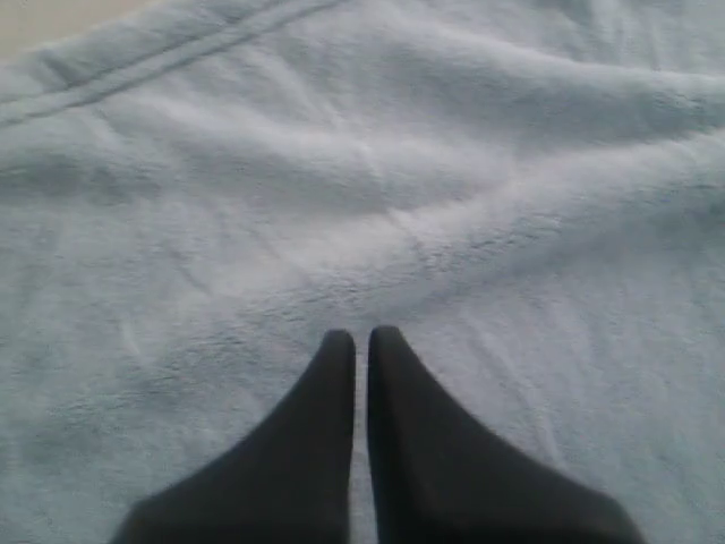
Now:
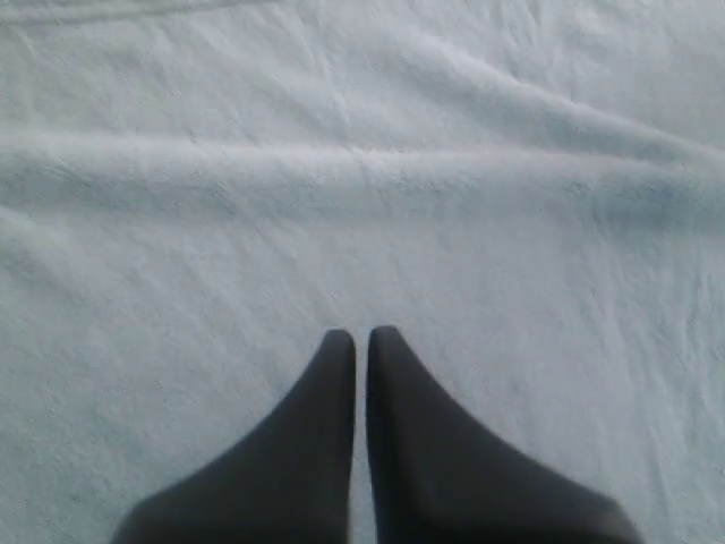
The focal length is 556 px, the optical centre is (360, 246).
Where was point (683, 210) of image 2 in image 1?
out of view
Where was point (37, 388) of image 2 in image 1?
out of view
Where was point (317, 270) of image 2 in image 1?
hidden
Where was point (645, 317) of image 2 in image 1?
out of view
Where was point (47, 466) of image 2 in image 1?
out of view
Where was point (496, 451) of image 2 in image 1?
on the gripper
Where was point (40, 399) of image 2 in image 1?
out of view
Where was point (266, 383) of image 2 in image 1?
out of view
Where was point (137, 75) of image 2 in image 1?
out of view
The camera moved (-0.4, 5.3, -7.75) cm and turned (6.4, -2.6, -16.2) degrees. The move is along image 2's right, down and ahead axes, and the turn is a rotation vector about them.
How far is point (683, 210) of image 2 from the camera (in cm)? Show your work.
In image 1: out of view, so can't triangulate
Depth: about 28.3 cm
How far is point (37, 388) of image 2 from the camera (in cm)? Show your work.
In image 1: out of view, so can't triangulate
Depth: about 22.4 cm
